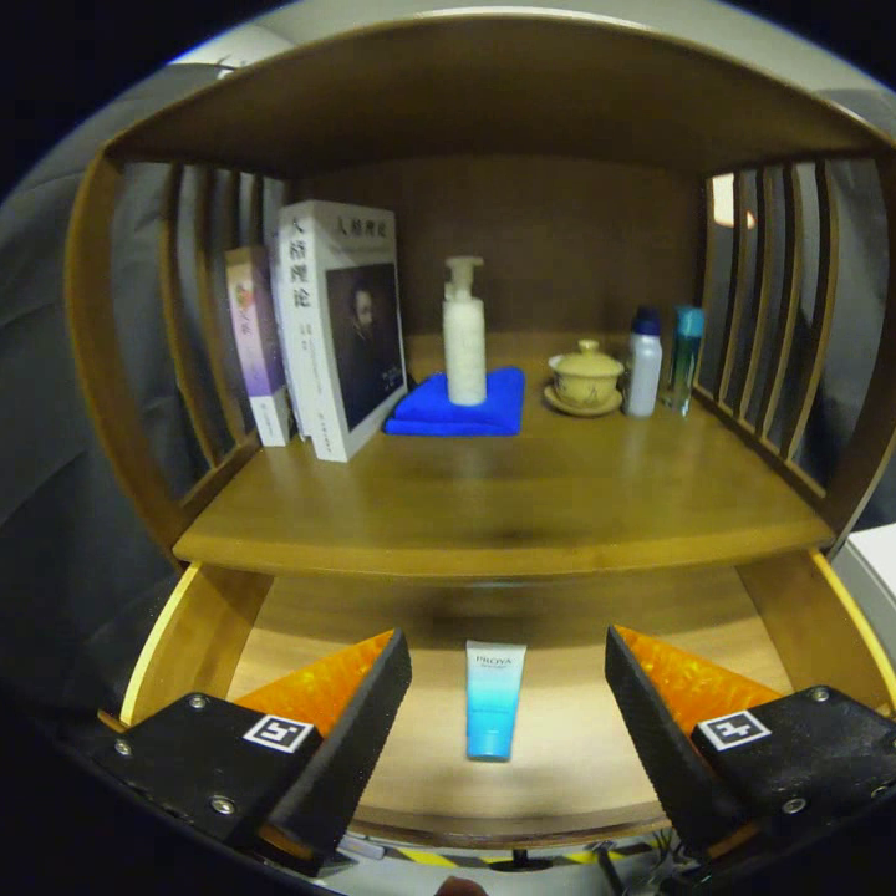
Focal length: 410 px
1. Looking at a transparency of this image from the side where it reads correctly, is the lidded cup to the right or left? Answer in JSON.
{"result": "right"}
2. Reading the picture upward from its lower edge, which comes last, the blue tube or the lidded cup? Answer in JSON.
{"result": "the lidded cup"}
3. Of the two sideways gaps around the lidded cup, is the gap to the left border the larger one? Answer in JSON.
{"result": "yes"}
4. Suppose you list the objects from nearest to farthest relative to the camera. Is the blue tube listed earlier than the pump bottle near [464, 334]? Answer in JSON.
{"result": "yes"}
